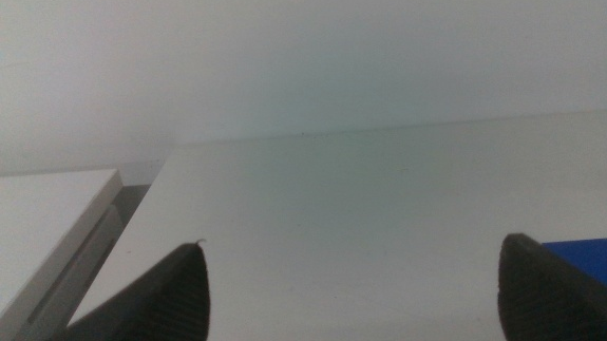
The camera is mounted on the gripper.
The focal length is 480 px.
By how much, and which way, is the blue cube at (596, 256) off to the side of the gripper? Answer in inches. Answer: 6.5 in to the right, approximately.
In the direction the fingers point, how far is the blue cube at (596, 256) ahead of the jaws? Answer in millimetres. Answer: The blue cube at (596, 256): 162 mm.
